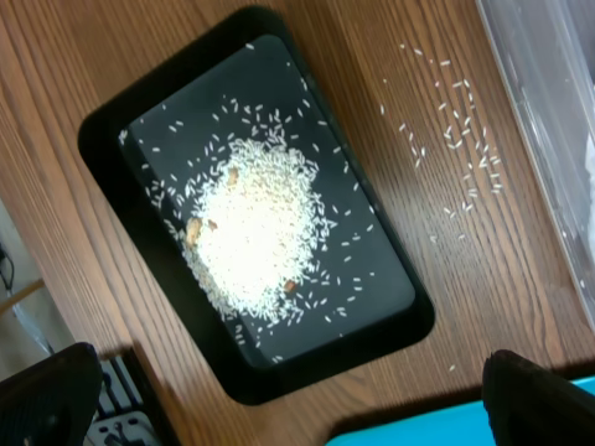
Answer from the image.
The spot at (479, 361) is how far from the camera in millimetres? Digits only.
338
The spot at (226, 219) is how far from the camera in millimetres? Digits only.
346
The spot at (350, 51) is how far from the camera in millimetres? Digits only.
302
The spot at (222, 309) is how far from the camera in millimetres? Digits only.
365
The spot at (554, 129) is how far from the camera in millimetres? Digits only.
286
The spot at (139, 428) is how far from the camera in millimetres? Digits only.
378
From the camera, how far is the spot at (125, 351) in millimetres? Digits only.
396
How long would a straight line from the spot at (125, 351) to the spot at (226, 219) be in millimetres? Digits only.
177
